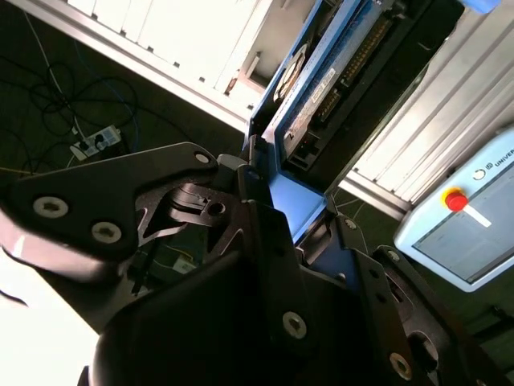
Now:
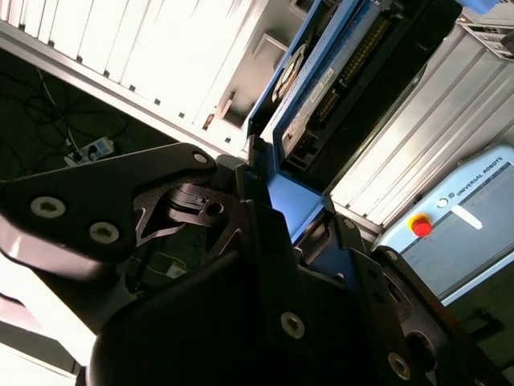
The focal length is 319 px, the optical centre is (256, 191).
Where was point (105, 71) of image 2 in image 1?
[122, 30]
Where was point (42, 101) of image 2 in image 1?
[49, 89]
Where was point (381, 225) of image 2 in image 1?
[410, 202]
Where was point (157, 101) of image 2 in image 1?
[176, 64]
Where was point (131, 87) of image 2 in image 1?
[149, 48]
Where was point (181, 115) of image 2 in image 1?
[202, 79]
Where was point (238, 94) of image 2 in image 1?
[264, 56]
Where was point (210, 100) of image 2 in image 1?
[232, 64]
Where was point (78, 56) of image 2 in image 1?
[93, 13]
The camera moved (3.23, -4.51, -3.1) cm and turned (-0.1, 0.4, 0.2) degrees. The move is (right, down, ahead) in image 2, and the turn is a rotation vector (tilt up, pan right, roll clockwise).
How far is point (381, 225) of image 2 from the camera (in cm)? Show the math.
Match in image 1: (410, 202)
Lens distortion: small
Without the rotation = (410, 202) rotated by (0.1, -0.4, -0.2) degrees = (407, 201)
Parallax in x = 407 - 381 = 26 px
Pixels from centre = 407 - 256 = 151 px
Depth = (focal length * move right - pixels from centre * move ahead) / parallax = (319 * 3.23 - 151 * (-3.1)) / 26 = (1030.37 - (-468.1)) / 26 = 1498.47 / 26 = 57.6 cm
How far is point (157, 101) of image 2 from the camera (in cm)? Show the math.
Match in image 1: (176, 64)
Lens distortion: small
Without the rotation = (176, 64) rotated by (0.1, -0.4, -0.2) degrees = (173, 63)
Parallax in y = 63 - 101 = -38 px
Pixels from centre = 63 - 191 = -128 px
Depth = (focal length * move down - pixels from centre * move ahead) / parallax = (319 * (-4.51) - (-128) * (-3.1)) / (-38) = (-1438.69 - 396.8) / (-38) = -1835.49 / (-38) = 48.3 cm
